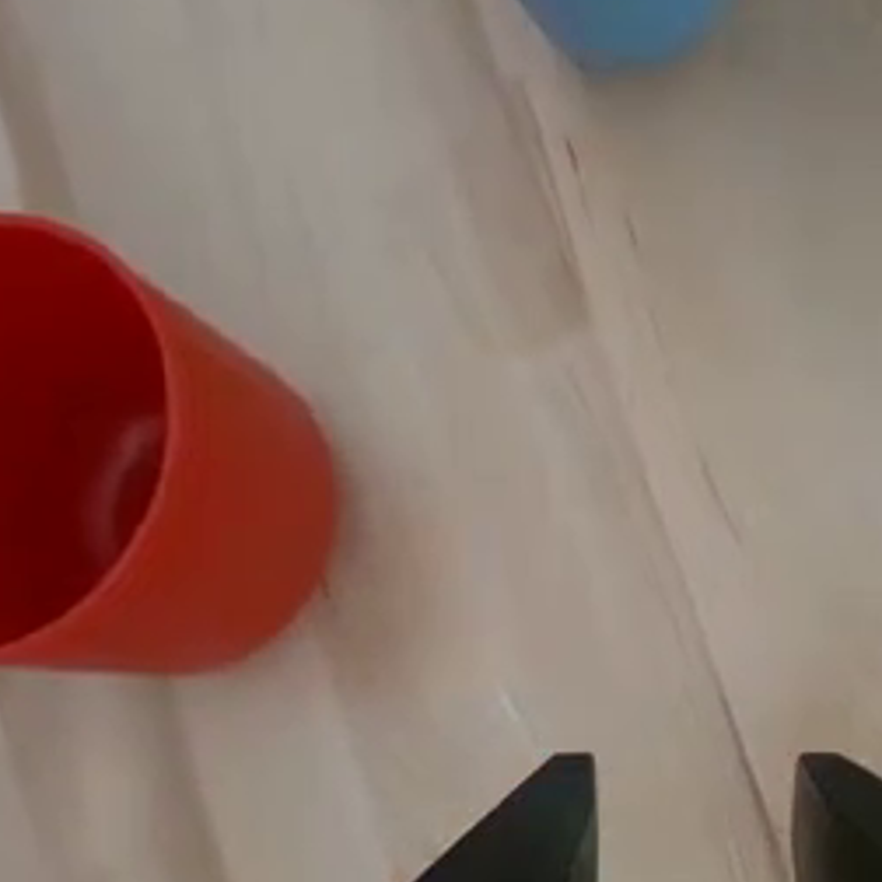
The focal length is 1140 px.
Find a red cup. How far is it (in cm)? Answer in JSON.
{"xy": [57, 495], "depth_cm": 28.2}
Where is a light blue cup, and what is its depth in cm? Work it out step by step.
Location: (649, 29)
Endpoints: (533, 17), (719, 17)
Size in pixels = 719 − 533 = 186 px
Real size ≈ 4.7 cm
Depth = focal length × real size ÷ size in pixels = 1140 × 4.7 ÷ 186 = 28.8 cm
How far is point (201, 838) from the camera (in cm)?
29.0
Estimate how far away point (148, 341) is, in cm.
26.4
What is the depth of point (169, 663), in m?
0.253
